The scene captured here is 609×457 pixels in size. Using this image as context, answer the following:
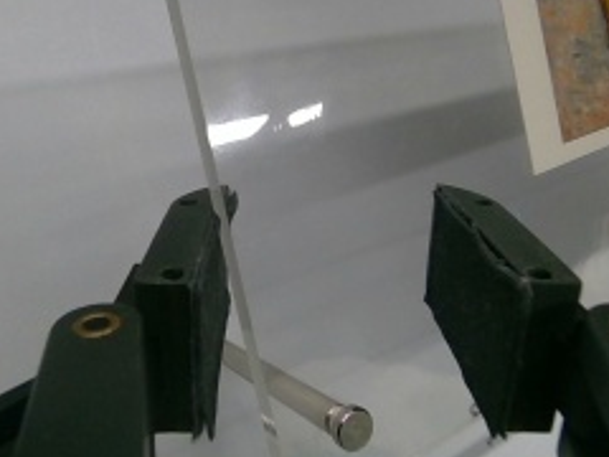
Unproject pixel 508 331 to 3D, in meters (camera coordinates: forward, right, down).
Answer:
(0.084, 0.030, 0.015)

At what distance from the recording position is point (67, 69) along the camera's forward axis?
0.24m

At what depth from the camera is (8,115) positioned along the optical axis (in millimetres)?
216

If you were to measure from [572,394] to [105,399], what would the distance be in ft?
0.21

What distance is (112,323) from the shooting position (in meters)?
0.07

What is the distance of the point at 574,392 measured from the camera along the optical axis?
8.1 centimetres

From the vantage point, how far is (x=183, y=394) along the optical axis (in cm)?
8.4

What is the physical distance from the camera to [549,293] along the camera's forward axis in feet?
0.26

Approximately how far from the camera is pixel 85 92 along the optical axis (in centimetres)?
23.5

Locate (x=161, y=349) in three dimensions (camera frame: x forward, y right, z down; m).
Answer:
(0.082, -0.021, 0.018)

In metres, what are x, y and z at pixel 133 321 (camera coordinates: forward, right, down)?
(0.074, -0.023, 0.013)

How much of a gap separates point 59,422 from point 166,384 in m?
0.03

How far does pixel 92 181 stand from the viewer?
0.700 feet

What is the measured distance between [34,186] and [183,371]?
0.501ft

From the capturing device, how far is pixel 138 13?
269mm
